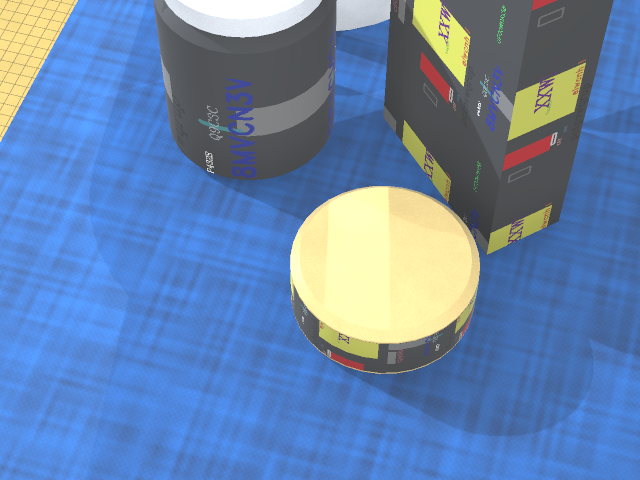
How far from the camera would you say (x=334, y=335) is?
1.979 feet

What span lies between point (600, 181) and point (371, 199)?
127mm

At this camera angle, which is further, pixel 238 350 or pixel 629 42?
pixel 629 42

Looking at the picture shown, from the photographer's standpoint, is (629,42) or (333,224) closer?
(333,224)

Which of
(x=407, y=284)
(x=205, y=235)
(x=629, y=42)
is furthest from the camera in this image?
(x=629, y=42)

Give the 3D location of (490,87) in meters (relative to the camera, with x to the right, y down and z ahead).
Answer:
(0.072, -0.064, 0.583)

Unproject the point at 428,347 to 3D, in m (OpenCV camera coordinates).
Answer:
(0.048, 0.047, 0.607)

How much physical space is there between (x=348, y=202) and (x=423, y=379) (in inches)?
3.44

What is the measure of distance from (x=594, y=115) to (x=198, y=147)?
205 mm

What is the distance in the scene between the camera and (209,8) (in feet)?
1.943

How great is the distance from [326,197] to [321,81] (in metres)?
0.062

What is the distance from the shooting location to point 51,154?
0.694m

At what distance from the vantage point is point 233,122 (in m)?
0.643

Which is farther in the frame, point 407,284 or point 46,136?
point 46,136

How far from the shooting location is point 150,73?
2.380 ft

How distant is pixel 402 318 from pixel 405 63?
0.428 feet

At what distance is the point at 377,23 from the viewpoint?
747 mm

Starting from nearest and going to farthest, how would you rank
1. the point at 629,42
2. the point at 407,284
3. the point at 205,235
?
1. the point at 407,284
2. the point at 205,235
3. the point at 629,42

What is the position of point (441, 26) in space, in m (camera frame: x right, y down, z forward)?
(0.053, -0.093, 0.603)

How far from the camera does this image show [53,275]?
652mm

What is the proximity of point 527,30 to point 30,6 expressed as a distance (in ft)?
5.165

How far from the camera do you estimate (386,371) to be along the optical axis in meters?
0.616

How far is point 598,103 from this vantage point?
0.715 meters
